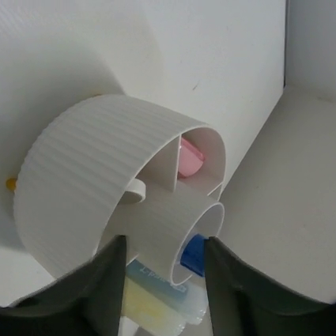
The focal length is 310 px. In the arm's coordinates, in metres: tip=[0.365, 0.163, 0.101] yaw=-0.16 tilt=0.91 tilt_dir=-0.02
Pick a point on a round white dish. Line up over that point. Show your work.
Round white dish: at (82, 178)
Where the gripper would land: (18, 150)
Offset right in the picture ~ -0.002 m
Offset up in the picture ~ 0.011 m (measured in the arm's xy plane; from this camera angle, the point appears below the landing spot)
Picture right, in the arm's axes = (cos(yaw), sin(yaw)) = (cos(-0.16), sin(-0.16)) = (0.987, -0.159)
Picture up, in the arm's axes = (-sin(yaw), cos(yaw)) = (0.159, 0.987)
Move = offset right * picture right + offset up * picture up = -0.002 * (0.987, -0.159) + 0.011 * (0.159, 0.987) = (0.000, 0.011) m
Target = tip + move = (0.365, 0.163) + (0.000, 0.011) = (0.365, 0.174) m
Distance to move = sqrt(0.000**2 + 0.011**2) = 0.011 m
Lined up before moving (within 0.02 m)? 0.011 < 0.02, so yes
